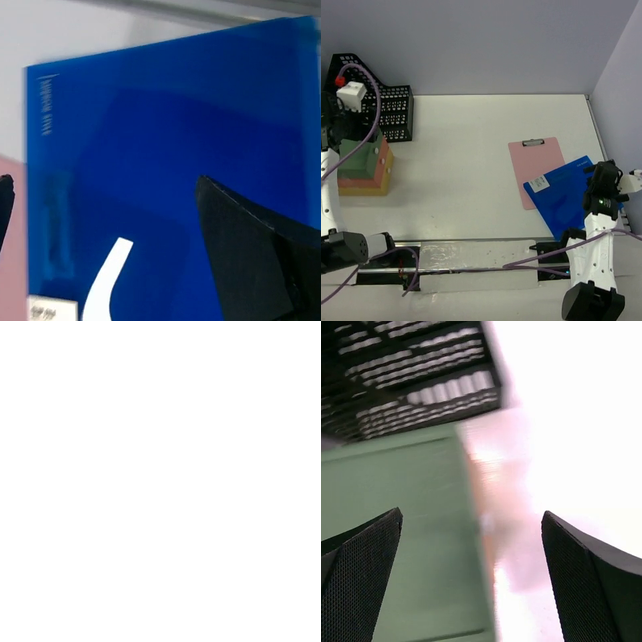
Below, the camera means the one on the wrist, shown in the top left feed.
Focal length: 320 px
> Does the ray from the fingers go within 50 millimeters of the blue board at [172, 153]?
No
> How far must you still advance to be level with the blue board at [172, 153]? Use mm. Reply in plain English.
Depth-wise, along the approach, the blue board at [172, 153] lies in front of the fingers by 72 millimeters.
